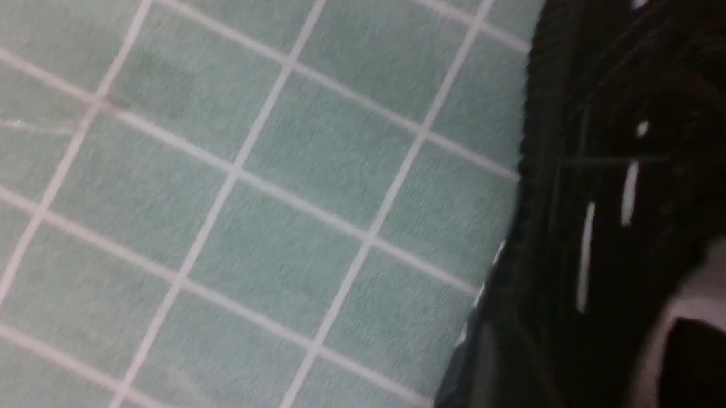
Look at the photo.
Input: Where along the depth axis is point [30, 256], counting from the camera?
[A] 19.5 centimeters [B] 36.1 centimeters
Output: A
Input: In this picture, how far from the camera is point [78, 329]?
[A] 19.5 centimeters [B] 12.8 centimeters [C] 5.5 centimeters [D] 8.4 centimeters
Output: A
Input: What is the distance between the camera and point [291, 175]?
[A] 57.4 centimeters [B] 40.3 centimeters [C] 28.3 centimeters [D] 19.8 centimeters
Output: D
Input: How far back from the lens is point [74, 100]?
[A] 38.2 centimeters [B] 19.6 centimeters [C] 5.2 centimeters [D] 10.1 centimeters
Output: B
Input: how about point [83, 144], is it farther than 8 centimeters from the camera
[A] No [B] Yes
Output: B
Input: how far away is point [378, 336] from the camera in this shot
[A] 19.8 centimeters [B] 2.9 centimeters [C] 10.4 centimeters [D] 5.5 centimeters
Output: A
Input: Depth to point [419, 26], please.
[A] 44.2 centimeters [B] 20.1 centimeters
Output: B
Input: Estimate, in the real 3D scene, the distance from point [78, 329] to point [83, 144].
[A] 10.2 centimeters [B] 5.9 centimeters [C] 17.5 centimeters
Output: B
